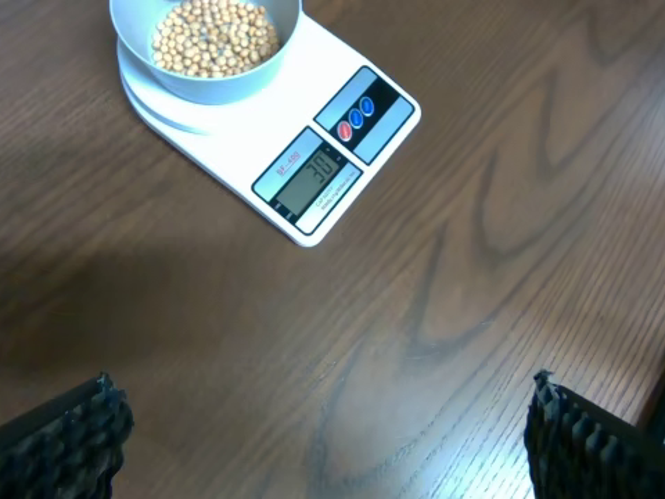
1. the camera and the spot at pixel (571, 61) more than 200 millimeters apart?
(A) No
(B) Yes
B
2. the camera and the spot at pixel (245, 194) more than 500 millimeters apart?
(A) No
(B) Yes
A
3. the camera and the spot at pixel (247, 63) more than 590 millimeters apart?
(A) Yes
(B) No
B
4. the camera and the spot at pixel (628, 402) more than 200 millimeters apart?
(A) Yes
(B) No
A
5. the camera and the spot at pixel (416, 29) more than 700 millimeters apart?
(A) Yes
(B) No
B
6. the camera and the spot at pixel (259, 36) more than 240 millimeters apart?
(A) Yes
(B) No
A
